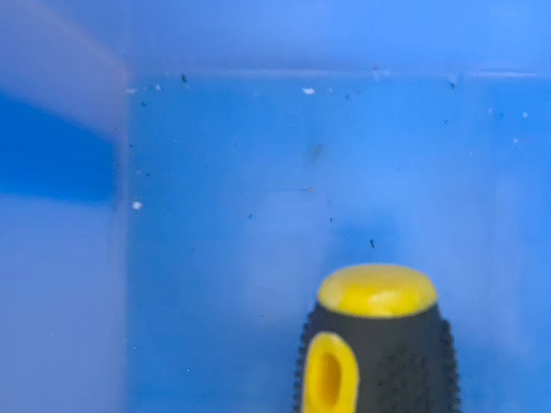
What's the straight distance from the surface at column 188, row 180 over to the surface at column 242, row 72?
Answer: about 2.5 cm
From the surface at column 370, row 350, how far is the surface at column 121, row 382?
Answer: about 7.5 cm
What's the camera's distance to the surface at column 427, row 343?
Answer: about 6.3 cm
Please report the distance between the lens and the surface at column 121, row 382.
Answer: about 11.9 cm
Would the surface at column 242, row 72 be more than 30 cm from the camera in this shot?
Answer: nope
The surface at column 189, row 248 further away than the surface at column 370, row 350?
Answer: yep
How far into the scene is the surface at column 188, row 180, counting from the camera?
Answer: about 11.9 cm
